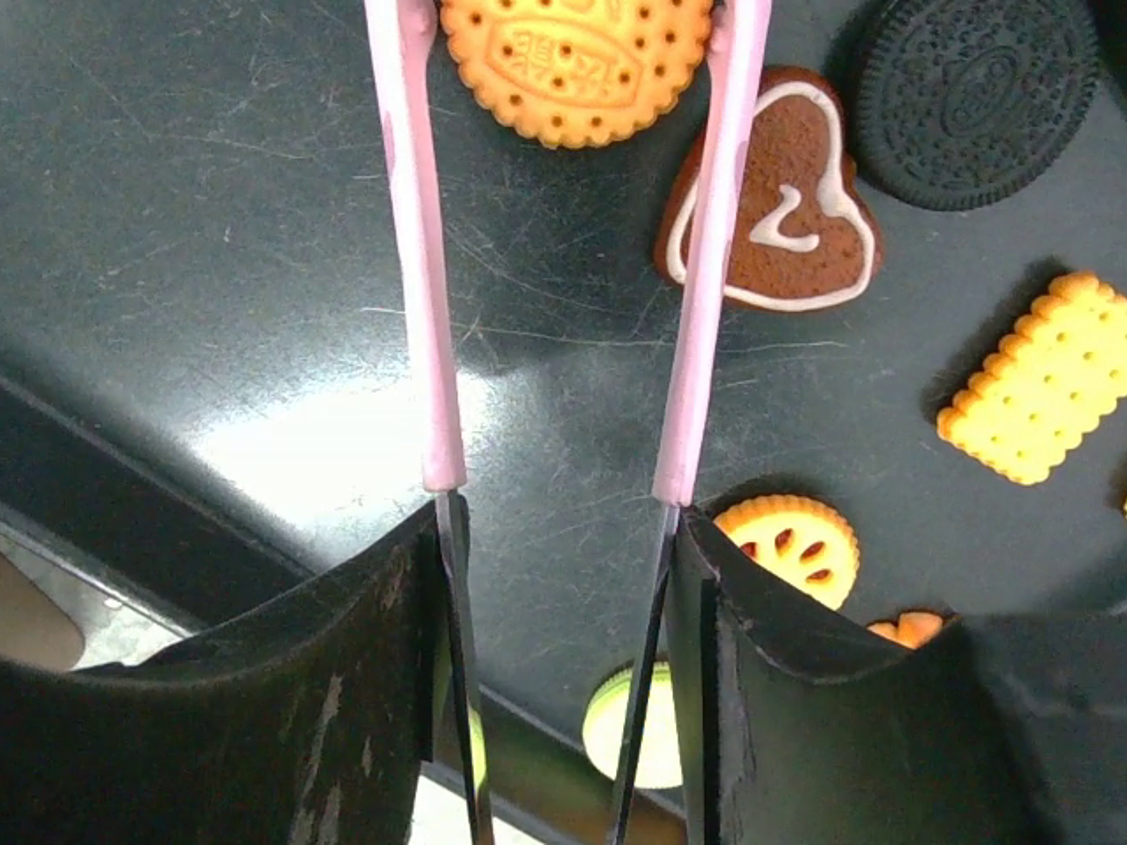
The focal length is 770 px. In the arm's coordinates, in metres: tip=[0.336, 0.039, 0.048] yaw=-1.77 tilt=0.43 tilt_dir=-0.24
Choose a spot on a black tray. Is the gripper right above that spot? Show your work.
Black tray: at (122, 330)
Spot straight below the gripper: (569, 426)
Gap right in the image: about -0.098 m
Gap up in the image: about 0.026 m
Image right, in the arm's axes = (cos(yaw), sin(yaw)) = (cos(-1.77), sin(-1.77)) = (-0.198, -0.980)
Image up, in the arm's axes = (-sin(yaw), cos(yaw)) = (0.980, -0.198)
Move = gap right * image right + gap up * image up = -0.098 * (-0.198, -0.980) + 0.026 * (0.980, -0.198) = (0.045, 0.091) m
Goal = tip + move = (0.336, 0.039) + (0.045, 0.091) = (0.381, 0.130) m
Distance to move = sqrt(0.045^2 + 0.091^2) = 0.102 m
Lined up (within 0.02 m)? 0.102 >= 0.02, so no
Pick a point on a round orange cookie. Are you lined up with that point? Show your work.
Round orange cookie: at (578, 66)
Spot straight below the gripper: (569, 426)
Gap right in the image: about 0.003 m
Gap up in the image: about 0.079 m
Image right, in the arm's axes = (cos(yaw), sin(yaw)) = (cos(-1.77), sin(-1.77)) = (-0.198, -0.980)
Image up, in the arm's axes = (-sin(yaw), cos(yaw)) = (0.980, -0.198)
Move = gap right * image right + gap up * image up = 0.003 * (-0.198, -0.980) + 0.079 * (0.980, -0.198) = (0.077, -0.019) m
Goal = tip + move = (0.336, 0.039) + (0.077, -0.019) = (0.413, 0.020) m
Distance to move = sqrt(0.077^2 + (-0.019)^2) = 0.079 m
Lined up (within 0.02 m)? 0.079 >= 0.02, so no
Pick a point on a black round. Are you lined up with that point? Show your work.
Black round: at (978, 66)
Spot straight below the gripper: (569, 426)
Gap right in the image: about 0.078 m
Gap up in the image: about 0.079 m
Image right, in the arm's axes = (cos(yaw), sin(yaw)) = (cos(-1.77), sin(-1.77)) = (-0.198, -0.980)
Image up, in the arm's axes = (-sin(yaw), cos(yaw)) = (0.980, -0.198)
Move = gap right * image right + gap up * image up = 0.078 * (-0.198, -0.980) + 0.079 * (0.980, -0.198) = (0.062, -0.092) m
Goal = tip + move = (0.336, 0.039) + (0.062, -0.092) = (0.398, -0.053) m
Distance to move = sqrt(0.062^2 + (-0.092)^2) = 0.111 m
Lined up (within 0.02 m)? 0.111 >= 0.02, so no
